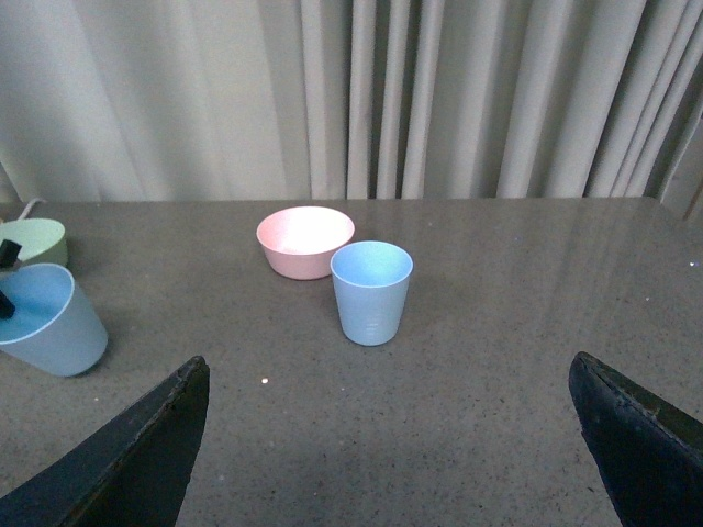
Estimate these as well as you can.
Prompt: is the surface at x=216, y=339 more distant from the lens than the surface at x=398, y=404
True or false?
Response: True

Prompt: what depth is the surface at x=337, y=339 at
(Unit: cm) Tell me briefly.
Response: About 44.3 centimeters.

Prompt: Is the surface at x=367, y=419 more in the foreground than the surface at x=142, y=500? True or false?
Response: False

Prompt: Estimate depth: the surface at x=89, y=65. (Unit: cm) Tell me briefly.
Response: 60.8 centimeters from the camera.

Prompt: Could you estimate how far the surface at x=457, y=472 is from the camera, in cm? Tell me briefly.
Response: I'd say 32.1 centimeters.

